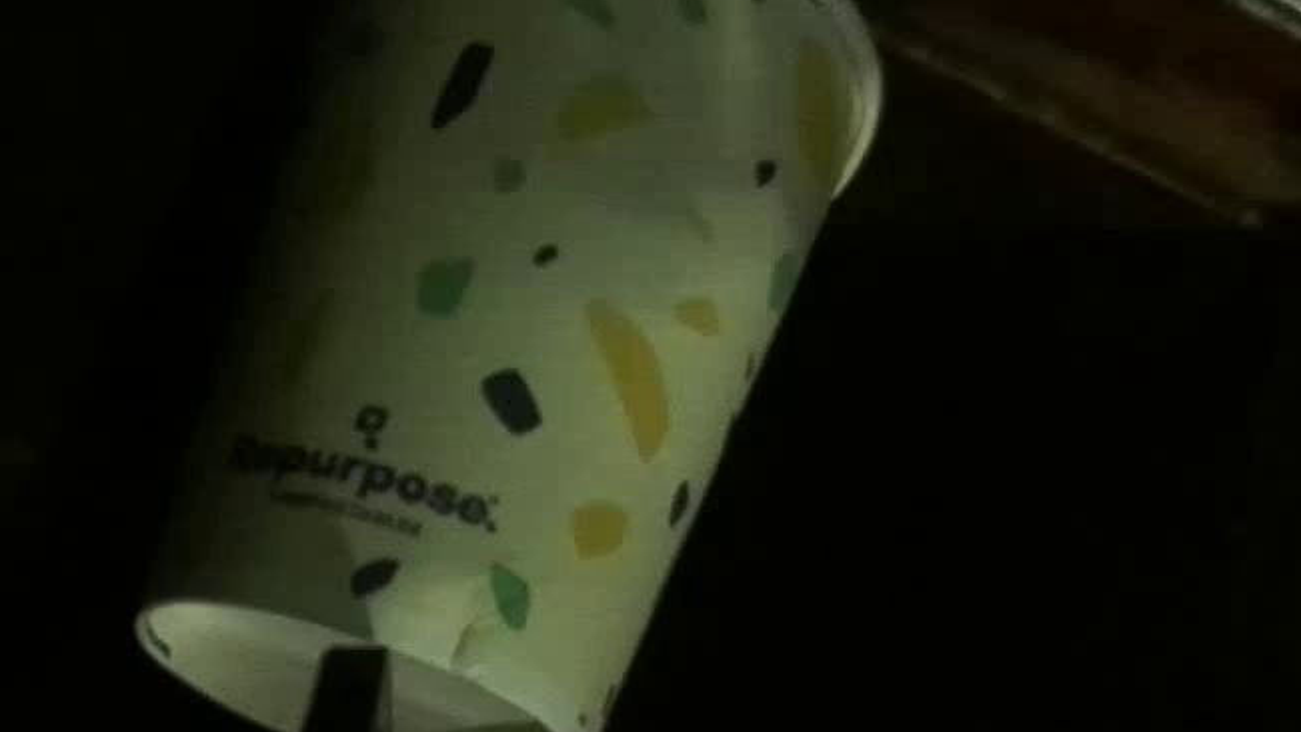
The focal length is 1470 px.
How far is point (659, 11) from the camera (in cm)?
18.1
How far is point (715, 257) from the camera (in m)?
0.183
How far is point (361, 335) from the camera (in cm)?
17.2
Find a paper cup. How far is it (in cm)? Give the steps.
Pixel: (603, 83)
Opposite edges: (275, 226), (746, 390)
Size in the image = √((746 - 275)² + (390 - 226)²) = 499 px
True size ≈ 6.3 cm
Depth = focal length · true size / size in the image = 1470 · 6.3 / 499 = 18.6 cm
